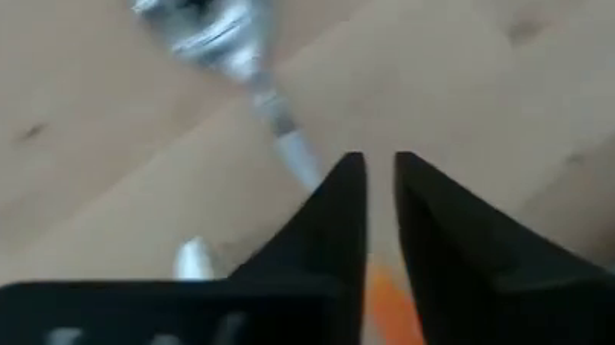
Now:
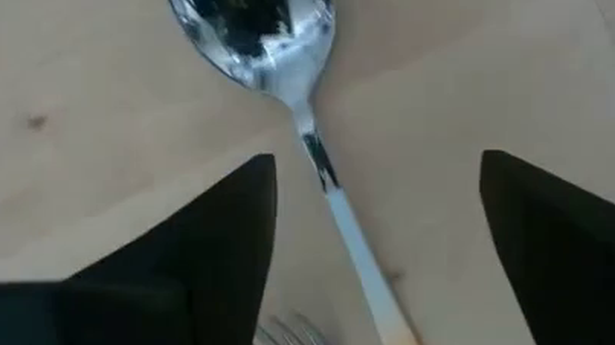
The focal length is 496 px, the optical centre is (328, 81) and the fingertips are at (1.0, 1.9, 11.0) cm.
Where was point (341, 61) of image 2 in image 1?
[279, 38]
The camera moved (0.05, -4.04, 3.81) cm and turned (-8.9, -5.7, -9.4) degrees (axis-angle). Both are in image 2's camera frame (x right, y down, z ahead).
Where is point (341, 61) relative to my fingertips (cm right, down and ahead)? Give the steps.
Same point in image 1: (279, 38)
Lens distortion: small
Without the rotation = (279, 38) rotated by (8.9, 5.7, 9.4) degrees = (342, -44)
Shift in y = -44 - 61 = -105 px
Pixels from centre = -44 - 81 = -125 px
Depth = (focal length · move down - pixels from centre · move ahead) / shift = (496 · (-4.04) - (-125) · 3.81) / (-105) = (-2003.84 - (-476.25)) / (-105) = -1527.59 / (-105) = 14.5 cm
Right of the camera = (x - centre x) · depth / focal length = (341 - 328) · 14.5 / 496 = 0.4 cm
Down from the camera = (y - centre y) · depth / focal length = (61 - 81) · 14.5 / 496 = -0.6 cm
From the fingertips = (right, down, depth) - fingertips = (0.4, -0.6, 14.5) - (1.0, 1.9, 11.0) = (-0.6, -2.5, 3.5) cm
Between the fingers? no
